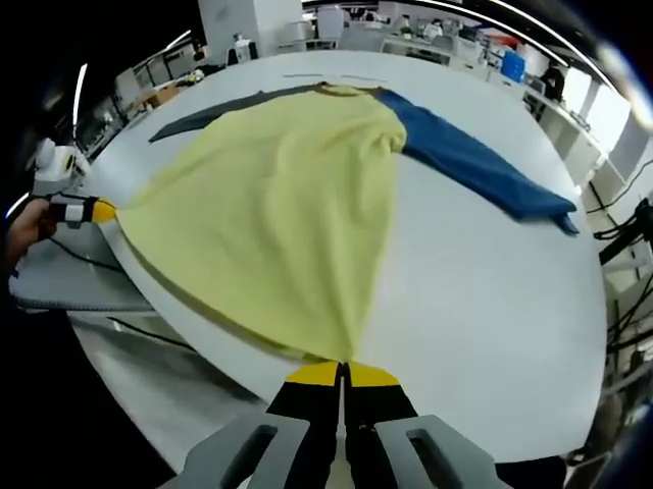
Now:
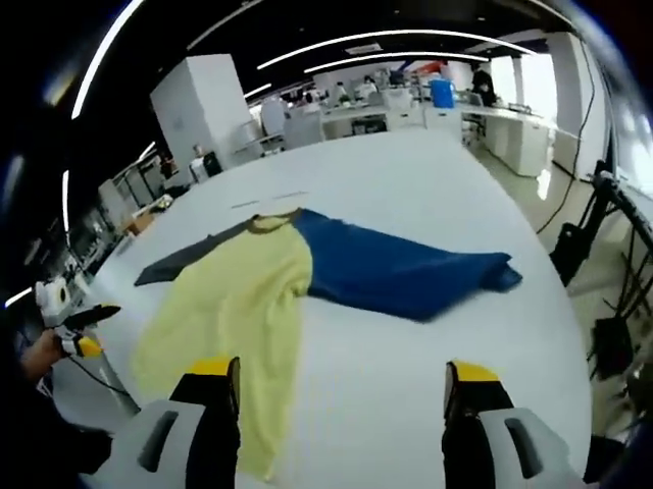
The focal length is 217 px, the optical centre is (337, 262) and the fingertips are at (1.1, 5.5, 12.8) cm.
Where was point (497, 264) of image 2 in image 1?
[566, 208]
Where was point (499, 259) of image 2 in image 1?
[566, 206]
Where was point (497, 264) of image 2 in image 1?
[565, 208]
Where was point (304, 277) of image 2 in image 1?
[398, 136]
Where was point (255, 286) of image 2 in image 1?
[326, 135]
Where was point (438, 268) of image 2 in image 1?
[519, 183]
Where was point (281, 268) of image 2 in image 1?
[362, 124]
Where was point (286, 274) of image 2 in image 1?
[371, 130]
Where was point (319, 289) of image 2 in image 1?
[417, 151]
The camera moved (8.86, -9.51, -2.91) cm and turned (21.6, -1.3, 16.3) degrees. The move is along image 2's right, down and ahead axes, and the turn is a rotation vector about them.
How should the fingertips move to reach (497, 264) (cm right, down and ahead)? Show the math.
In image 1: (566, 208)
Lens distortion: too large to triangulate
Depth ≈ 21.9 cm
Right of the camera ≈ 20.1 cm
Down from the camera ≈ 0.3 cm
Offset = (right, down, depth) − fingertips = (20.1, 0.3, 21.9) − (1.1, 5.5, 12.8) = (19.0, -5.2, 9.1) cm
Would closing now pinch that exact spot? no
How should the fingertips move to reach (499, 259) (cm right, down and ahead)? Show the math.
In image 1: (566, 206)
Lens distortion: too large to triangulate
Depth ≈ 22.1 cm
Right of the camera ≈ 20.6 cm
Down from the camera ≈ -0.4 cm
Offset = (right, down, depth) − fingertips = (20.6, -0.4, 22.1) − (1.1, 5.5, 12.8) = (19.5, -5.9, 9.3) cm
Would closing now pinch that exact spot? no
